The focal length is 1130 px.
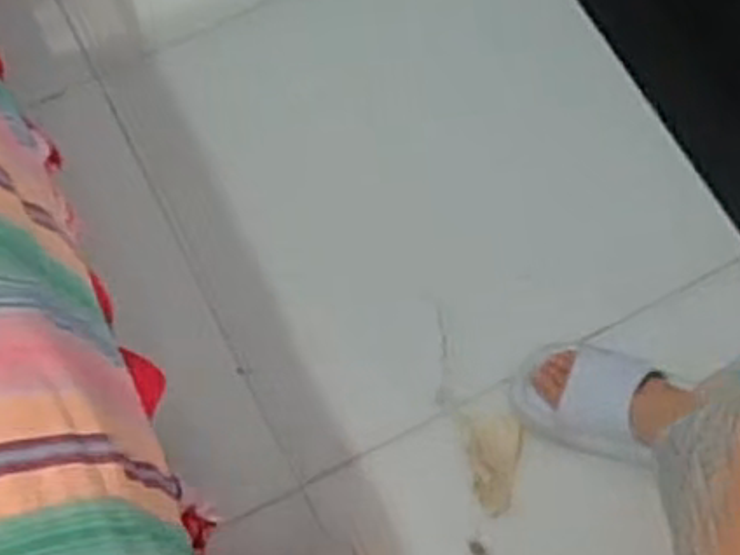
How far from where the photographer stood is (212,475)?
1.24 meters

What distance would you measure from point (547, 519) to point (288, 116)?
632 millimetres

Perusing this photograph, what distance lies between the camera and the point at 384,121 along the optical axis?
5.013 feet

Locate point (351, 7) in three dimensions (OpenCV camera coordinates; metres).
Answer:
(-0.024, -0.360, 1.514)

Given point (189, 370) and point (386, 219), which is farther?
point (386, 219)

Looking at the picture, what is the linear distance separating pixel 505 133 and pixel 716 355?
47.1 centimetres

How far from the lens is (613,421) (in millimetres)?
1227

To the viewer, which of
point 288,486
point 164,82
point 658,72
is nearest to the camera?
point 288,486

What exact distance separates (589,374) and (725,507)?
558 mm

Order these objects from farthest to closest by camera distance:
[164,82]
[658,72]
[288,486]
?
[658,72] → [164,82] → [288,486]

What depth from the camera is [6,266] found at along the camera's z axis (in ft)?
2.90

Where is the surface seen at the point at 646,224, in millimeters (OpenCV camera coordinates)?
(396, -76, 1605)

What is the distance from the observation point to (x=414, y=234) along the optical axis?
154.2 centimetres

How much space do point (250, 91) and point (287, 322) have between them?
0.31 metres

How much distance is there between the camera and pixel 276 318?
1.45 m

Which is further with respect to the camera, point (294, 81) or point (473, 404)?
point (294, 81)

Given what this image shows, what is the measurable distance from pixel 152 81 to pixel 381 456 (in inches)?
22.42

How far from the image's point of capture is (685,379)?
48.49 inches

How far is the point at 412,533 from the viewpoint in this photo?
4.009 feet

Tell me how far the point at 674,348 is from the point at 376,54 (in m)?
0.56

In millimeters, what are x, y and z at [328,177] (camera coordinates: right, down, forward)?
(-54, -134, 1510)

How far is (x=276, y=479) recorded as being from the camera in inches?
49.08

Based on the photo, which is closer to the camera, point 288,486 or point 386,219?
point 288,486
